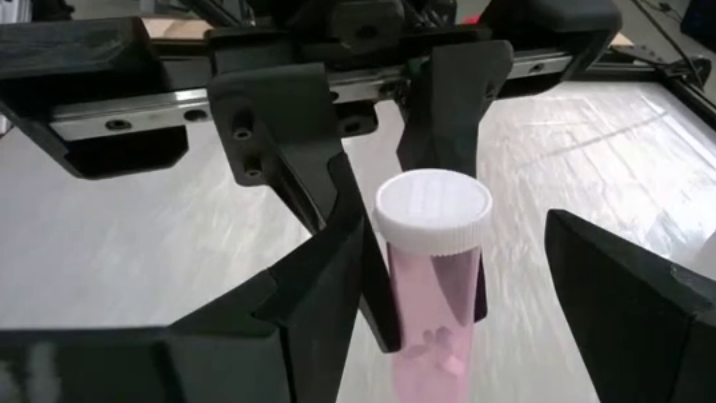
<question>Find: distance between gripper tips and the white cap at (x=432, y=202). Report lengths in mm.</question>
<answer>19 mm</answer>
